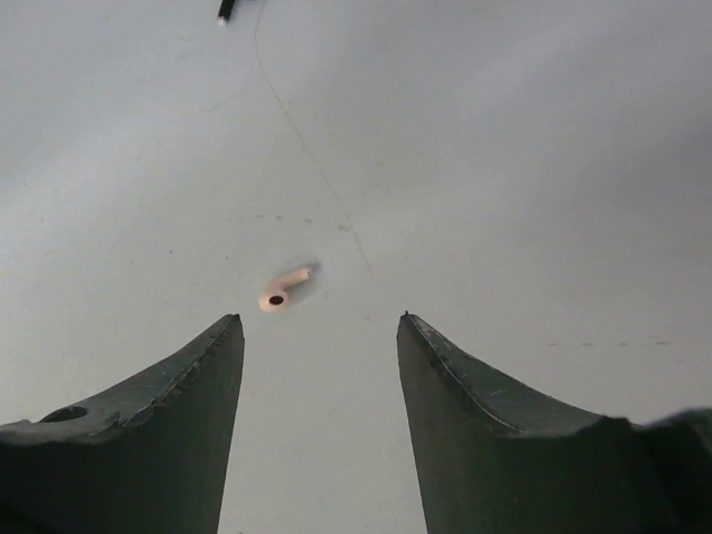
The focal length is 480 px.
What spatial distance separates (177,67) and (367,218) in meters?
0.137

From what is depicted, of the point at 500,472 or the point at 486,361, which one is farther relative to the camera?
the point at 486,361

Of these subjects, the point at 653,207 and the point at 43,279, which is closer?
the point at 653,207

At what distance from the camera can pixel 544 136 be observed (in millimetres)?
238

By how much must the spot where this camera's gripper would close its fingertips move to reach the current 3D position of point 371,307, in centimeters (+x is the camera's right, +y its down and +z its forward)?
(1.8, 0.3, 9.8)

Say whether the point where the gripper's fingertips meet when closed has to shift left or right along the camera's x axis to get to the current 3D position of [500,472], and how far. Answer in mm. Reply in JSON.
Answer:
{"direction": "right", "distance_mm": 31}

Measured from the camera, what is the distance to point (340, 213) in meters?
0.250

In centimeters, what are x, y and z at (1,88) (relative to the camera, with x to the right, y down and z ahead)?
(-21.6, -10.9, 27.4)

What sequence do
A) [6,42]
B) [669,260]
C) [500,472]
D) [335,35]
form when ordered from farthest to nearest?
[6,42], [335,35], [669,260], [500,472]

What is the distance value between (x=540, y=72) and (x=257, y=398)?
21.8 centimetres

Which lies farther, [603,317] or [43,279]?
[43,279]

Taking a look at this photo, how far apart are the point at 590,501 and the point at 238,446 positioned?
23.3 cm

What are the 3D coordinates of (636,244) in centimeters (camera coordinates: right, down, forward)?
(13.1, -1.1, 23.3)

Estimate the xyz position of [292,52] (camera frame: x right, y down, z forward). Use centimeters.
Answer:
(-3.5, -11.4, 25.3)

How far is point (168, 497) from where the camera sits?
74 mm

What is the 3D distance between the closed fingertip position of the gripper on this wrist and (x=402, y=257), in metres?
0.105

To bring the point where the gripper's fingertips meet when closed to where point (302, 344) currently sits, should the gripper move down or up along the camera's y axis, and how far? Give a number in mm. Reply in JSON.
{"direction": "down", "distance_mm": 23}

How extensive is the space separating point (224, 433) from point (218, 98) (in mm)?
200

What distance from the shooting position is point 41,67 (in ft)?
0.890

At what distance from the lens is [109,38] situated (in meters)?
0.266

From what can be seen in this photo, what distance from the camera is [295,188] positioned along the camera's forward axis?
25.2cm

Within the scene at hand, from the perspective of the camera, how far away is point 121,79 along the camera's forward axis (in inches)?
10.42

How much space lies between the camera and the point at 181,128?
0.854ft

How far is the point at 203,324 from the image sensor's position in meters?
0.258

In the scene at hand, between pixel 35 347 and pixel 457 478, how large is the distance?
0.917 feet

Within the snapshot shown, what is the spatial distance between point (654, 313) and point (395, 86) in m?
0.165

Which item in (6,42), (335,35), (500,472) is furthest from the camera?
(6,42)
